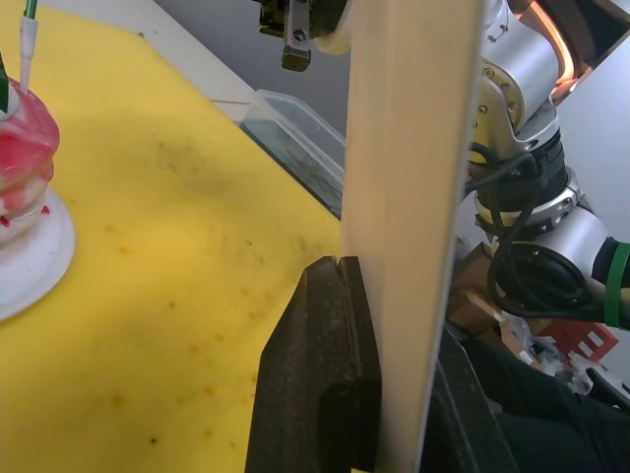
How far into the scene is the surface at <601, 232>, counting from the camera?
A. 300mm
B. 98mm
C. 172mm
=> A.
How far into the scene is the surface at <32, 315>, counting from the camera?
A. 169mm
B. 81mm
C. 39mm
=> A.
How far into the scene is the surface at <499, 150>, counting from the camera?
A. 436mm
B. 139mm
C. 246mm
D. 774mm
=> C.
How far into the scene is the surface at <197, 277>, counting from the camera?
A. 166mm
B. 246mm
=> B.
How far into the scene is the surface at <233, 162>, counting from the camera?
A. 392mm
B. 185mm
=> A.
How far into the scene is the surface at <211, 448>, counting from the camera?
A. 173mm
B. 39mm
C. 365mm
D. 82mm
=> A.
